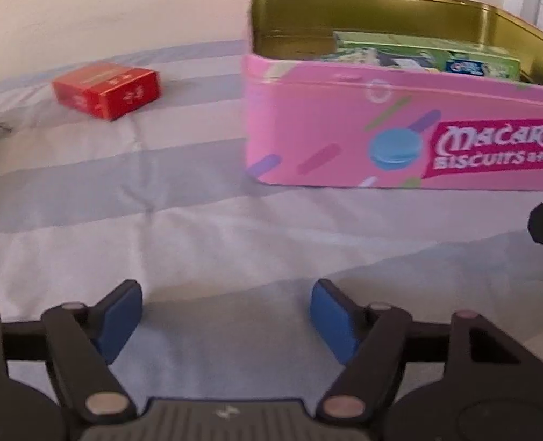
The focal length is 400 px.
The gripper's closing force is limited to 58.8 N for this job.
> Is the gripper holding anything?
No, the gripper's jaws are open and empty.
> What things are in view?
Pink tin, green box, red box, striped cloth, gripper
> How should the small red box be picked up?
Grip it gently by its opposite sides so it isn't crushed.
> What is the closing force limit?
The closing force limit is 58.8 N.
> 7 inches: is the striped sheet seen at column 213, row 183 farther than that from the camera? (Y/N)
Y
